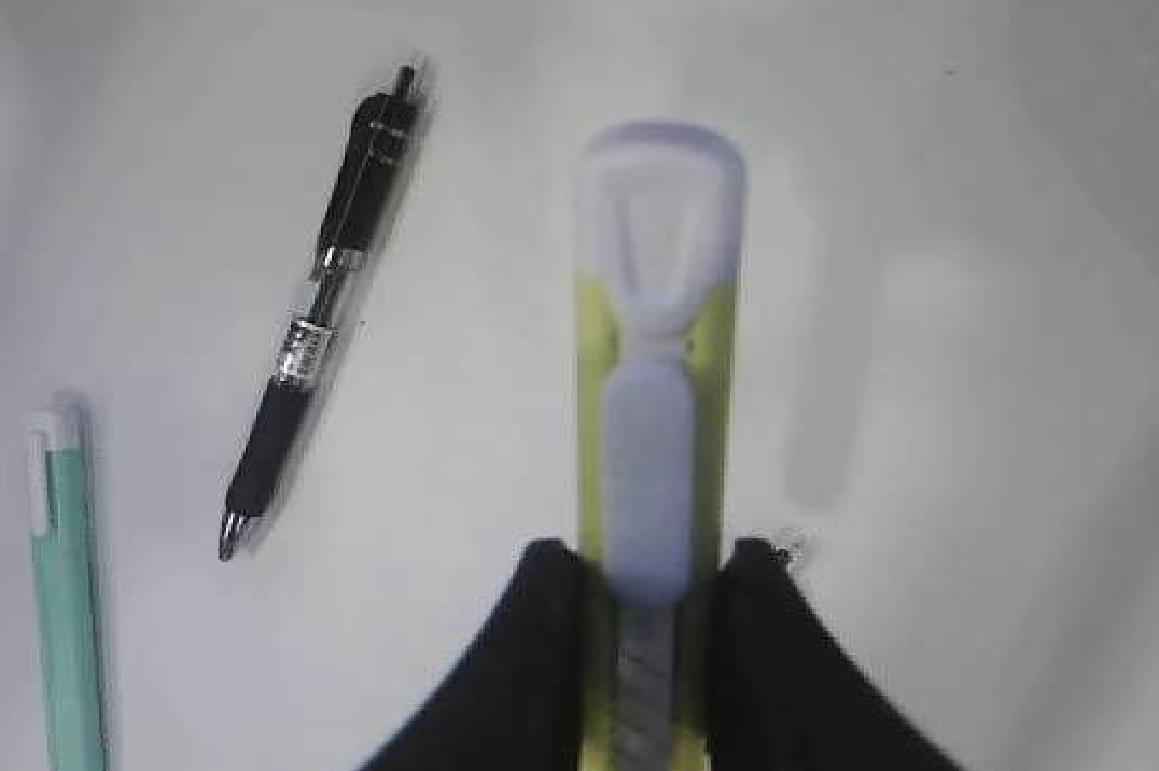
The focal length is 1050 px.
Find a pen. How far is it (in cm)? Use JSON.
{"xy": [386, 115], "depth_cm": 28.4}
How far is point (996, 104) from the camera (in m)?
0.242
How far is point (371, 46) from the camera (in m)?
0.294
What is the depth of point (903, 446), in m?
0.248
